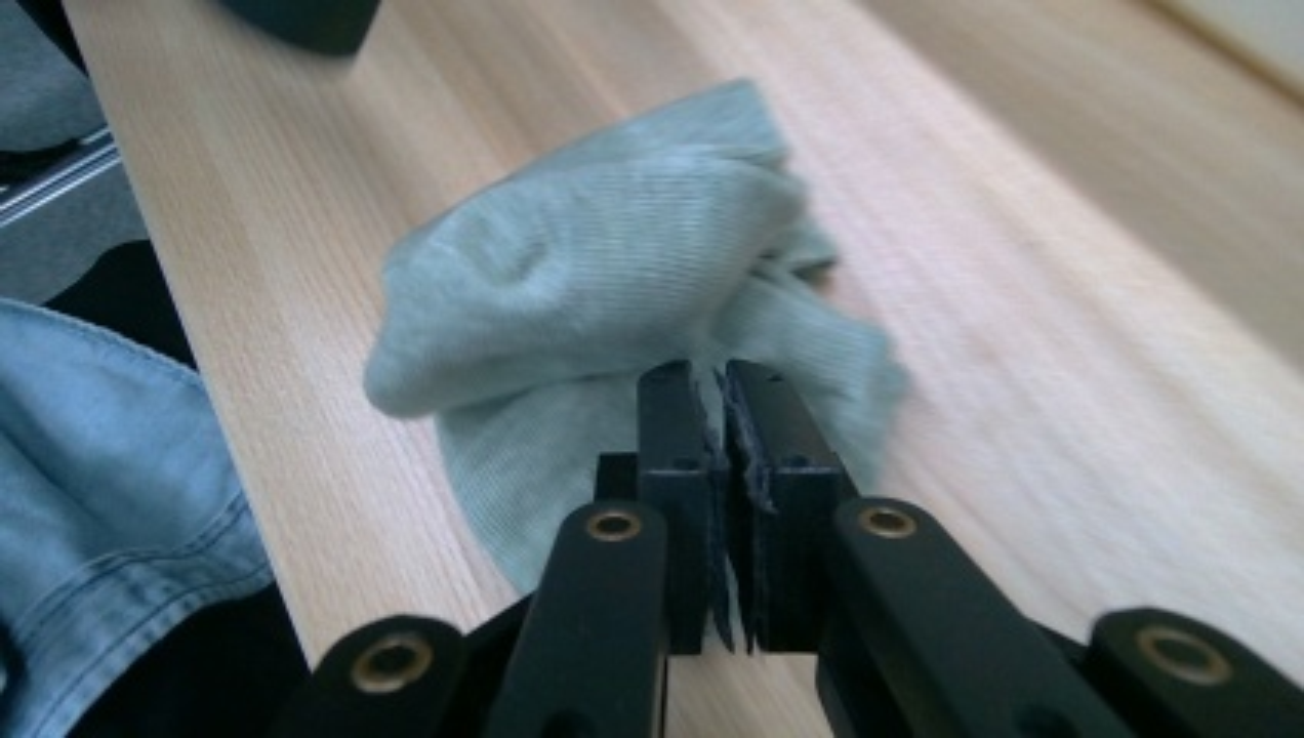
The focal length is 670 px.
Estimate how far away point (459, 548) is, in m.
0.129
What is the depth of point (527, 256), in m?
0.106
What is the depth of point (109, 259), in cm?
24.8
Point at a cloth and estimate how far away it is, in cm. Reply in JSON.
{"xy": [622, 262], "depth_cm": 10.7}
